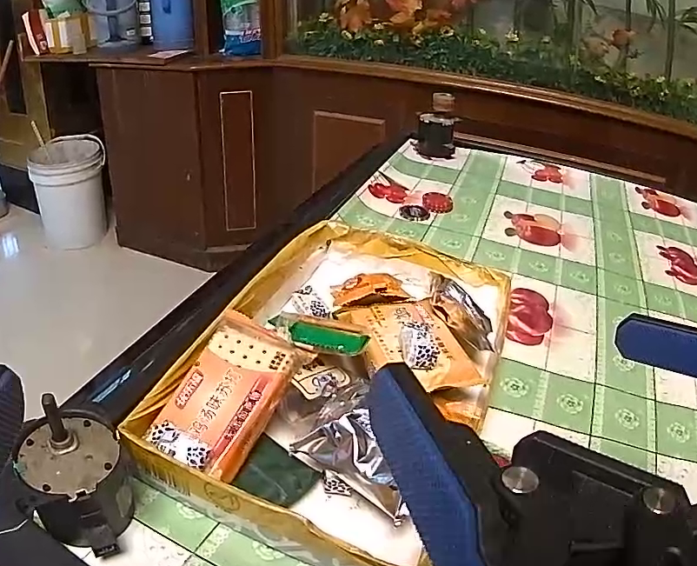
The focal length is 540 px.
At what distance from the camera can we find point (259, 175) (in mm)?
1709

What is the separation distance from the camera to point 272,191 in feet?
5.750

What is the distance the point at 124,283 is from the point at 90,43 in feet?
2.899

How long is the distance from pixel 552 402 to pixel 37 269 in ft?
6.127

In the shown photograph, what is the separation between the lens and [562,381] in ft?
1.319

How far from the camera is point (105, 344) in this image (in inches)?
57.34

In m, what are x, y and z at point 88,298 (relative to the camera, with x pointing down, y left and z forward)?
(0.063, 0.853, 1.627)

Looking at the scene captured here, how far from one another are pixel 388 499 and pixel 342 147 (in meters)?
1.409

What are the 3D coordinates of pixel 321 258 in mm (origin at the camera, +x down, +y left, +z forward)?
(-22, 25, 498)

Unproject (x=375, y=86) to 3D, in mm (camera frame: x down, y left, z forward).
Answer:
(-545, -96, 1453)

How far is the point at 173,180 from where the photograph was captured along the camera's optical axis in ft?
5.481

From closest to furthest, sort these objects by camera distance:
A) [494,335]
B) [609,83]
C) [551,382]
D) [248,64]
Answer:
1. [551,382]
2. [494,335]
3. [609,83]
4. [248,64]

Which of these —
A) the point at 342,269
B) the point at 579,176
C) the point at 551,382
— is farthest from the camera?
the point at 579,176

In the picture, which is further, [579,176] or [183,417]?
[579,176]

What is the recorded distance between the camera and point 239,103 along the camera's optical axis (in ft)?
5.076

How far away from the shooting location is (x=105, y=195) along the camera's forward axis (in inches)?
77.48

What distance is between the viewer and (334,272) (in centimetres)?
49.7

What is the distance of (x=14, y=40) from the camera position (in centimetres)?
163.9

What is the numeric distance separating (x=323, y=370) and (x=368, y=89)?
50.20 inches

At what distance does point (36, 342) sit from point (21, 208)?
3.440ft

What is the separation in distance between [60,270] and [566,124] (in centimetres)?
173.9

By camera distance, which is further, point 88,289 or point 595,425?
point 88,289

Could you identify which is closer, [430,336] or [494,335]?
[430,336]
